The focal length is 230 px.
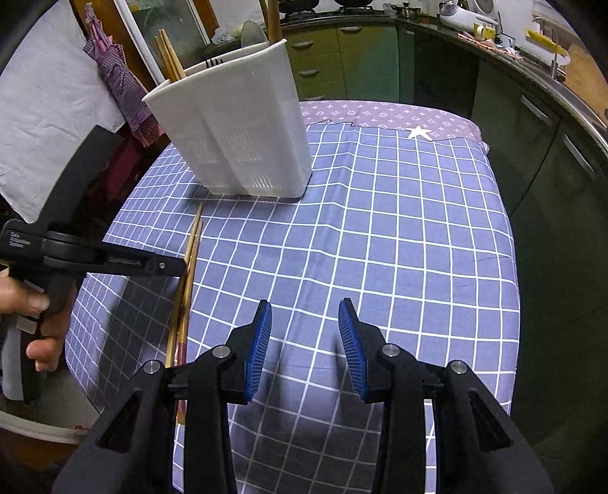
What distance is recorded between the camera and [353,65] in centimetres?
119.0

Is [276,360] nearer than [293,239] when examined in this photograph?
Yes

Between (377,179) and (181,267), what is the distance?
0.23 metres

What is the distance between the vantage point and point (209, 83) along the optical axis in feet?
0.44

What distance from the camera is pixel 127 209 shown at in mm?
342

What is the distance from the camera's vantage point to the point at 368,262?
0.650 ft

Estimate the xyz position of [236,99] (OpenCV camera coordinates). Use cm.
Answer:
(-5.0, -11.6, 14.8)

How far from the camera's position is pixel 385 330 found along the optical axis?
167 mm

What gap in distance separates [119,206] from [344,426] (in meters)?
1.52

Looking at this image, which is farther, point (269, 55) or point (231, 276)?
point (231, 276)

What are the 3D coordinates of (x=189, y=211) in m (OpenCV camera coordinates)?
(-0.150, -0.053, 0.286)

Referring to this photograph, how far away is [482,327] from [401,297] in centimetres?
8.1

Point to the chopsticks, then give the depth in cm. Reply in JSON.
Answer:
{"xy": [192, 258], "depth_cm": 23.9}

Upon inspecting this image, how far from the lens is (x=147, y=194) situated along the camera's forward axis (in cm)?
34.4

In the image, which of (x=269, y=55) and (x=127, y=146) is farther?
(x=127, y=146)

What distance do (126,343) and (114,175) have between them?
1274 millimetres

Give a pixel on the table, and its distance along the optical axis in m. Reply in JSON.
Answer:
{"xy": [418, 228], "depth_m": 0.203}

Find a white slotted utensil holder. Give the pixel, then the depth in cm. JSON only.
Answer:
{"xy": [236, 125], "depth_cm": 17.4}

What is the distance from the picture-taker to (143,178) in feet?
1.26

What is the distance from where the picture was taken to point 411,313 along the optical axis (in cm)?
16.8
